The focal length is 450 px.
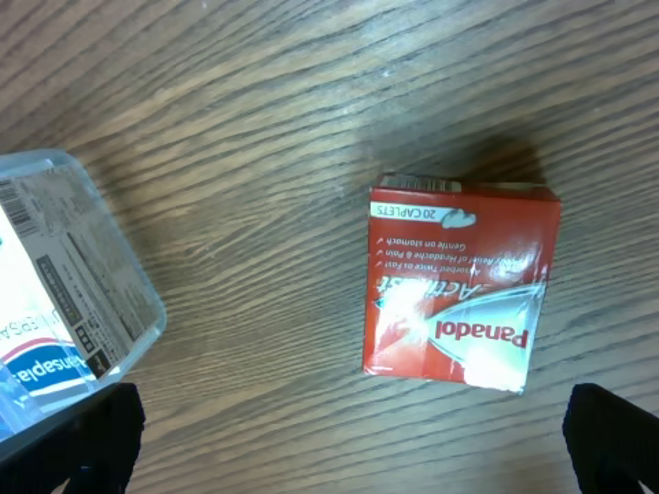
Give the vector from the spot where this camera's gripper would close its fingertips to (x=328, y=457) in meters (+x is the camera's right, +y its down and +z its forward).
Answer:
(-0.004, 0.093, 0.174)

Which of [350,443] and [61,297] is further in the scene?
[350,443]

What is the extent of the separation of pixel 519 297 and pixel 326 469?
0.183 m

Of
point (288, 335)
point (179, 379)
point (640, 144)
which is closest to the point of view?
point (640, 144)

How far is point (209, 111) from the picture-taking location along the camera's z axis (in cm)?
20.4

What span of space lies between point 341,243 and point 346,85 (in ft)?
0.235

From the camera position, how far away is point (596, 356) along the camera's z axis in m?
0.205

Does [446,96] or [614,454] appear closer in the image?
[614,454]

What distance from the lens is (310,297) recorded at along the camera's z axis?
0.229 meters

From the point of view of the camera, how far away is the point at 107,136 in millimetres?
221

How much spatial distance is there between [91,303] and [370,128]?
0.140 metres

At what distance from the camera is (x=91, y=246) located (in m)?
0.207

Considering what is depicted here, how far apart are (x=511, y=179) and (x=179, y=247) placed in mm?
166

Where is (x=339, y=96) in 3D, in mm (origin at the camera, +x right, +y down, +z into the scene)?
(5, -64, 188)

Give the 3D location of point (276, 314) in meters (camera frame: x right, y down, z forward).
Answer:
(-0.028, 0.036, 0.238)

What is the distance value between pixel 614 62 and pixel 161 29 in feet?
0.605

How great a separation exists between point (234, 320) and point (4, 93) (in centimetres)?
16.1

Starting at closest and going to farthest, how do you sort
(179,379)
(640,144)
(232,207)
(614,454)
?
(614,454)
(640,144)
(232,207)
(179,379)

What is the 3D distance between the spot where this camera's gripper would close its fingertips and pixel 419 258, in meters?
0.076

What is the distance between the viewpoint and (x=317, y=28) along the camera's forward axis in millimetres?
180

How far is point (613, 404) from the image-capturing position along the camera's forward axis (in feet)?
0.252

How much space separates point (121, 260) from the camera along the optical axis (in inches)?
8.96

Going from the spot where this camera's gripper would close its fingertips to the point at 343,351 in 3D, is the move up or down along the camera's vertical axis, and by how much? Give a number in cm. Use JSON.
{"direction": "down", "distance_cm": 2.1}

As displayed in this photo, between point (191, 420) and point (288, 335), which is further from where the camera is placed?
point (191, 420)

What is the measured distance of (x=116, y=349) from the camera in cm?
19.6

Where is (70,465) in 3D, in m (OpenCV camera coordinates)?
(-0.043, 0.036, 0.075)

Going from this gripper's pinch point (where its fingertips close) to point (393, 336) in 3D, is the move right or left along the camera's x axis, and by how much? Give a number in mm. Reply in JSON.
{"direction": "right", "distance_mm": 21}
